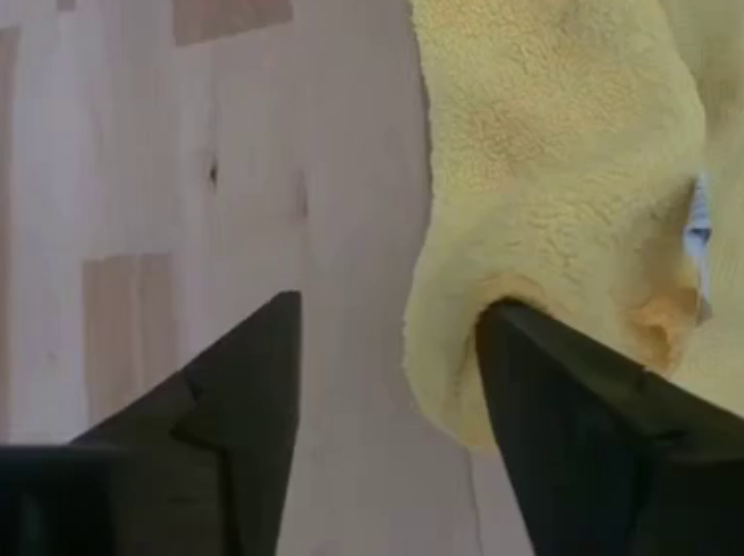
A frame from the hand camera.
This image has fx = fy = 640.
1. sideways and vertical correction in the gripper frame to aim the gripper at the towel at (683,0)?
9.0 cm to the right, then 4.7 cm up
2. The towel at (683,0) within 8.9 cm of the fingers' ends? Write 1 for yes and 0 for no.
0
